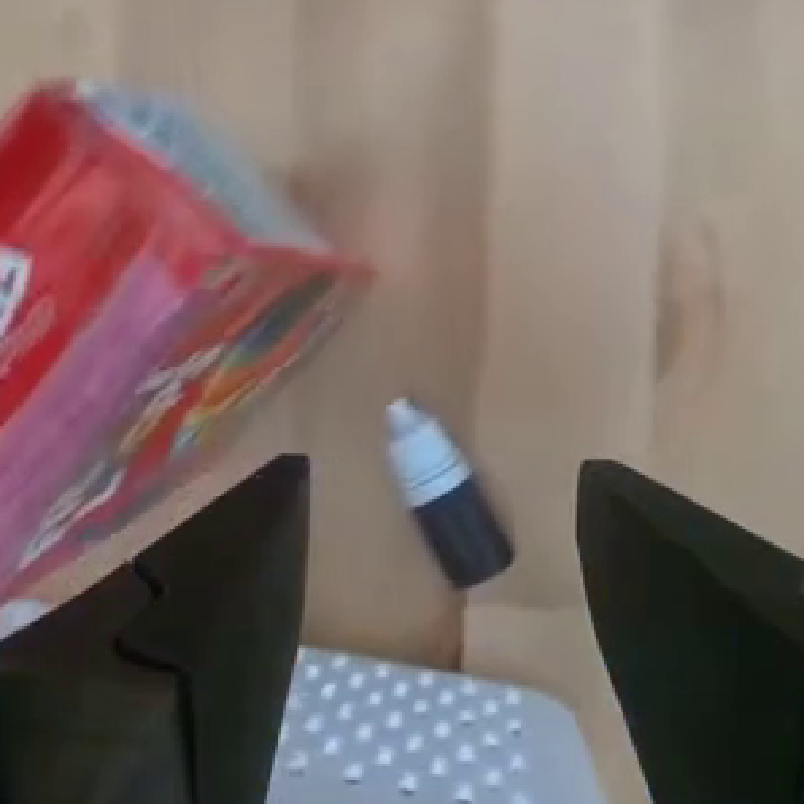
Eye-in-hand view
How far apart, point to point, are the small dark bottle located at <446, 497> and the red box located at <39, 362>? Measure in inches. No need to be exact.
5 inches
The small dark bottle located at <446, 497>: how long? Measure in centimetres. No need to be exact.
5 centimetres
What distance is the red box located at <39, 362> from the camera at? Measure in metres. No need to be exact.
0.11 metres
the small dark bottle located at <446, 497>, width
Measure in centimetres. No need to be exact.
2 centimetres
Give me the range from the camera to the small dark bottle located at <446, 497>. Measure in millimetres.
213 millimetres
